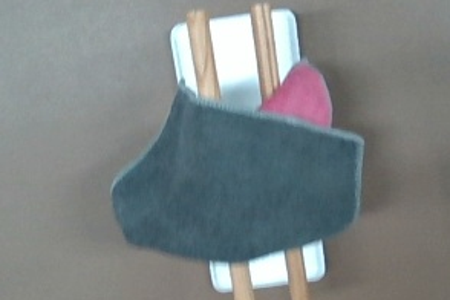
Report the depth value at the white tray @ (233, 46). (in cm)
The white tray @ (233, 46) appears at a camera distance of 49.7 centimeters.
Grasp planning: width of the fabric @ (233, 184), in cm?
The fabric @ (233, 184) has a width of 10.6 centimeters.
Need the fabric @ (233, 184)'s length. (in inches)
From one end to the other, the fabric @ (233, 184) is roughly 6.4 inches.
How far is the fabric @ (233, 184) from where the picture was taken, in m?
In this image, the depth of the fabric @ (233, 184) is roughly 0.401 meters.
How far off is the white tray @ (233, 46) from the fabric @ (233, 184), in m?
The real-world distance between the fabric @ (233, 184) and the white tray @ (233, 46) is approximately 0.154 meters.
